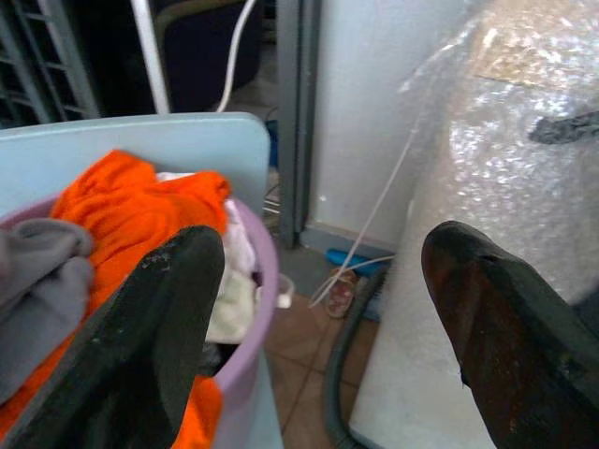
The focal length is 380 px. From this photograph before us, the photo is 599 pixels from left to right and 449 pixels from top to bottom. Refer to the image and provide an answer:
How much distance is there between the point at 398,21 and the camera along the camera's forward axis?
74.9 cm

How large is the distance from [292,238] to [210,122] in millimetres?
691

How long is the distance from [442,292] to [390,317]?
1.040 feet

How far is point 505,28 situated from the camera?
0.23 meters

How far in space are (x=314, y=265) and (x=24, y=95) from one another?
39.80 inches

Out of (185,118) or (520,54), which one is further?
(185,118)

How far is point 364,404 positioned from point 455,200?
18.74 inches

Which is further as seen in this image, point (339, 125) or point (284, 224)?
point (284, 224)

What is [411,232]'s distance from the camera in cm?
34.0

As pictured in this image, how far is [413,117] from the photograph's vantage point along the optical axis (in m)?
0.30

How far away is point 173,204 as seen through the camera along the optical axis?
374mm

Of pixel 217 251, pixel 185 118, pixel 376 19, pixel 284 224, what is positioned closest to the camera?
pixel 217 251

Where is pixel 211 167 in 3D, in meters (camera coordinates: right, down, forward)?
(-0.115, -0.073, 0.489)

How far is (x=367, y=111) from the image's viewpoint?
87.9cm

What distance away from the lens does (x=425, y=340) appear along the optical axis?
364 millimetres

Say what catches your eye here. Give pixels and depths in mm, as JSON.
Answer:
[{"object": "basket", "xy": [257, 282], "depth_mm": 372}]

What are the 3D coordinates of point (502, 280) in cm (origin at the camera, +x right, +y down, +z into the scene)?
(3.7, 1.0, 7.0)

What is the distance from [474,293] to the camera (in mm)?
77
